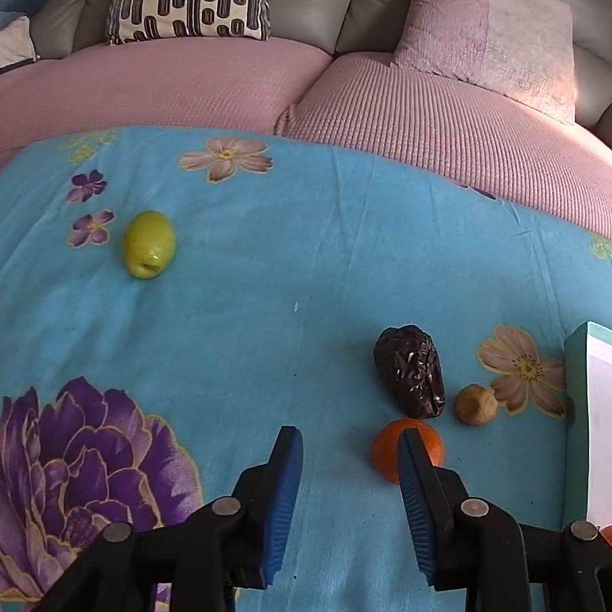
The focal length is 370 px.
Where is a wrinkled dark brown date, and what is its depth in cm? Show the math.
Pixel: (404, 354)
Opposite edges: (380, 378), (440, 366)
Size in pixels = sqrt((440 - 380)^2 + (378 - 366)^2) = 61 px
Actual size ≈ 3.6 cm
Distance = focal length * actual size / size in pixels = 370 * 3.6 / 61 = 21.8 cm
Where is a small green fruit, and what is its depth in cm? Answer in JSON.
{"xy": [150, 237], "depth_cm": 21.1}
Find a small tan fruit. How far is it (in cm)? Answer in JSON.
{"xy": [475, 405], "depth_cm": 20.2}
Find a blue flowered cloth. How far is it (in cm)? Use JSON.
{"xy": [50, 395], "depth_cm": 16.5}
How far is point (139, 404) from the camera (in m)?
0.180
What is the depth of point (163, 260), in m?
0.219
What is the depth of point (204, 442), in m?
0.177
